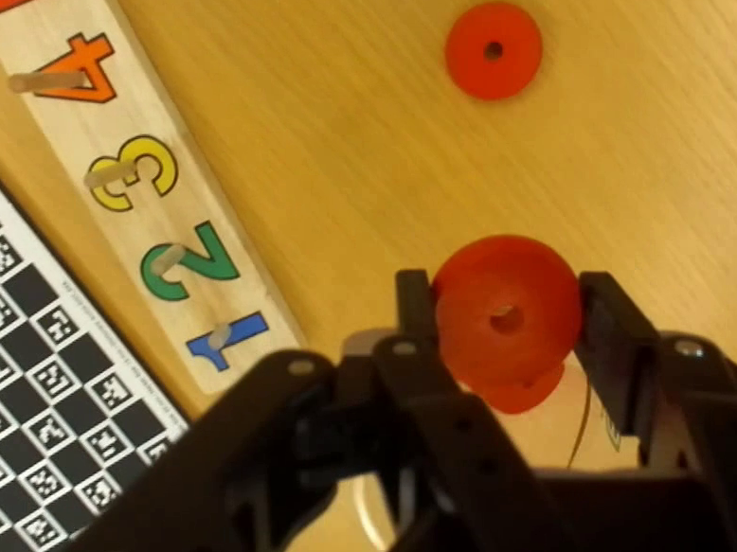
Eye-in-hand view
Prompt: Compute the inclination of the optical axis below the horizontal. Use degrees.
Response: ~68°

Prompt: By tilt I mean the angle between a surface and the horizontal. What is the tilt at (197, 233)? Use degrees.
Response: ~1°

